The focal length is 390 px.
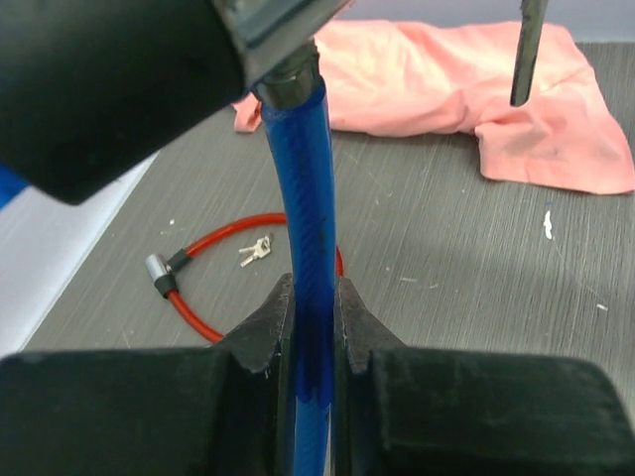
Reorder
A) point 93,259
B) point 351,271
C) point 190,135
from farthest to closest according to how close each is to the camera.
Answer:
1. point 190,135
2. point 93,259
3. point 351,271

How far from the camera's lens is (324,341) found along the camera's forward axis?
114 millimetres

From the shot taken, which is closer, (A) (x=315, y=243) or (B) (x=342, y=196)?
(A) (x=315, y=243)

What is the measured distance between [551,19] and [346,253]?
0.45m

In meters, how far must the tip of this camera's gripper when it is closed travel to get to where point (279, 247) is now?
0.32

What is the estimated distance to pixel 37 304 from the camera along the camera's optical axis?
0.52 m

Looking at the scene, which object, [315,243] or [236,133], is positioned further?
[236,133]

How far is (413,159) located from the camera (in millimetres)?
475

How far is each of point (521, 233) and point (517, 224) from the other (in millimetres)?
11

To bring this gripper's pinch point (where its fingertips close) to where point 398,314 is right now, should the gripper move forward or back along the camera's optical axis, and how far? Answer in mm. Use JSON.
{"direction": "forward", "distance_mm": 239}

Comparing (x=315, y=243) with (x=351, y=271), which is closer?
(x=315, y=243)

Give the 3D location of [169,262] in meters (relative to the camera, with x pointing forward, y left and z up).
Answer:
(0.481, 0.184, -0.028)

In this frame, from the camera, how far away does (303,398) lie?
11.9 cm

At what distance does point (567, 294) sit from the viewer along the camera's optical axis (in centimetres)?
35.5

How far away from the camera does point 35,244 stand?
51.0 centimetres

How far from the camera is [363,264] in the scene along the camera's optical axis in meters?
0.43

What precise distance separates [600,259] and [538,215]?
0.225ft

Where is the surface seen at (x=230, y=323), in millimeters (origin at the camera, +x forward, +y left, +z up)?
(434, 97, -94)

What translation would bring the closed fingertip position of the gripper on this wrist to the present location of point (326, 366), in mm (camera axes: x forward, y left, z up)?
(-33, -5, -21)

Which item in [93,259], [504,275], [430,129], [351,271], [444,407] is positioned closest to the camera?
[444,407]

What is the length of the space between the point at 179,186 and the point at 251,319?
51.2cm

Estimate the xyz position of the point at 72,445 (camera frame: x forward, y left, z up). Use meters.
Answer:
(0.030, 0.019, -0.016)

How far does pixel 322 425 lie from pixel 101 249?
1.730ft

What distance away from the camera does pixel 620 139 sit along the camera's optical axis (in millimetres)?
402

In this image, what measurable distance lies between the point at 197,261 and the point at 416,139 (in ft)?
1.03

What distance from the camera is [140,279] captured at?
0.50 meters

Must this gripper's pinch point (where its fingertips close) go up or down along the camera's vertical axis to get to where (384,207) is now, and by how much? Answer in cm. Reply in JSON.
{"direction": "up", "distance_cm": 5.4}
